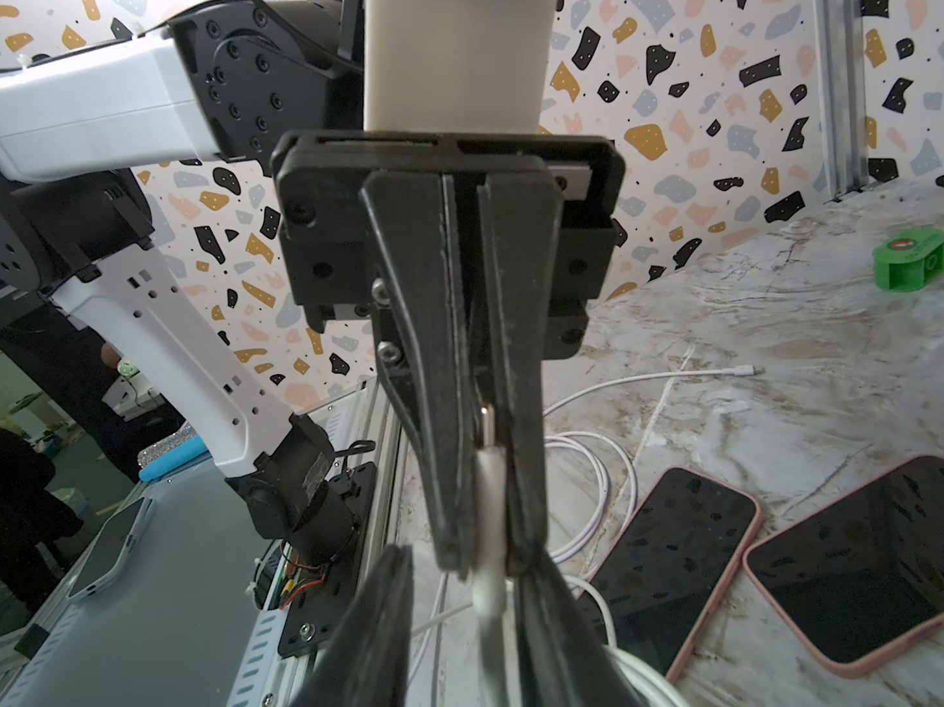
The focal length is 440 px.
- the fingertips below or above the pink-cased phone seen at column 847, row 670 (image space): Above.
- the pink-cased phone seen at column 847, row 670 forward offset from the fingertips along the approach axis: 6.8cm.
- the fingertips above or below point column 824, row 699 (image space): Above.
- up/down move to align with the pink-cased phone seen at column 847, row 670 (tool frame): Down: 17.4cm.
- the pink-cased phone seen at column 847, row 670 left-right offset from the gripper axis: Right: 20.3cm.
